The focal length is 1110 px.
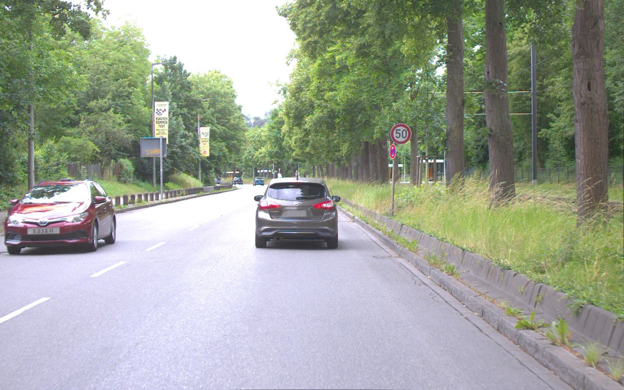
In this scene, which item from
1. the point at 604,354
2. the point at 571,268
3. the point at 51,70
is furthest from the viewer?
the point at 51,70

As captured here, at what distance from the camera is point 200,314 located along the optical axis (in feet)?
40.4

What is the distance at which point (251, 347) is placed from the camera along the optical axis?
10.1 meters

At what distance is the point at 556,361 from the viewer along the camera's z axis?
885cm

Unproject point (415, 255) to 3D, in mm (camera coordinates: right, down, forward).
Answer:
(1981, 1204, 20970)

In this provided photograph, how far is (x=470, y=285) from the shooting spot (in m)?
14.5

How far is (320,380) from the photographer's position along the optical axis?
840 centimetres

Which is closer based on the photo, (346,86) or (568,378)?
(568,378)

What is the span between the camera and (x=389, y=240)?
26657mm

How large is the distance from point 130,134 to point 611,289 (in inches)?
2785

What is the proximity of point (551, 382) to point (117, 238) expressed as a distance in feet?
63.3

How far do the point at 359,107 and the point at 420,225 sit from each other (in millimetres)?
29279

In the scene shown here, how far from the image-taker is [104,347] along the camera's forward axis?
9876mm

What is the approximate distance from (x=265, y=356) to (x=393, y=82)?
145ft

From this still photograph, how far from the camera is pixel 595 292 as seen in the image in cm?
1093

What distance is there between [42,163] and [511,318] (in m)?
42.7

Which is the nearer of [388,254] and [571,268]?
[571,268]

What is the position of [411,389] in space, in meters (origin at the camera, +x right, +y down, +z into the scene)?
(0.74, 1.44, 8.14)

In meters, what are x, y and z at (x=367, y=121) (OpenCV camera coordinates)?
(2.99, -3.60, 58.15)

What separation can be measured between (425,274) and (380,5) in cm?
1231

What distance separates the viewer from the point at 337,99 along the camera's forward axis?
52330 millimetres

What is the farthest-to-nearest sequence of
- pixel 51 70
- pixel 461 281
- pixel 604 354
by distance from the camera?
pixel 51 70 > pixel 461 281 > pixel 604 354

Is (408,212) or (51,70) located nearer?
(408,212)
